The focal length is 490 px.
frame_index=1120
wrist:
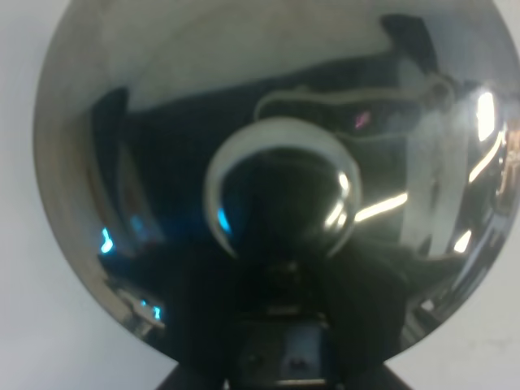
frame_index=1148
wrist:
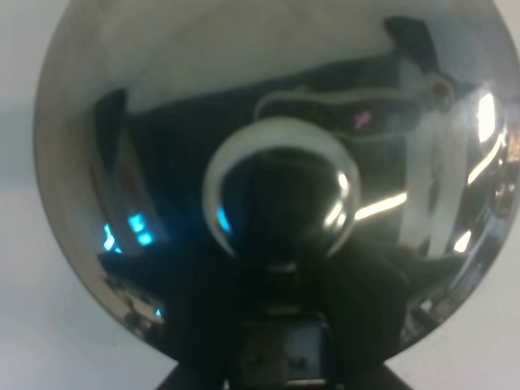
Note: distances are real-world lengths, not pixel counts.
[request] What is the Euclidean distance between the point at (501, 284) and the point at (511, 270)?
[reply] Just about 0.7 centimetres.
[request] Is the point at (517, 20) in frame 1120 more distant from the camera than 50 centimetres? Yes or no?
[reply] no
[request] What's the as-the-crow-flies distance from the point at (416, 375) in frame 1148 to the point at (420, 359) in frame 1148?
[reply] Close to 0.8 centimetres.
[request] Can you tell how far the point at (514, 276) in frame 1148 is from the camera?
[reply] 20.5 centimetres or so.
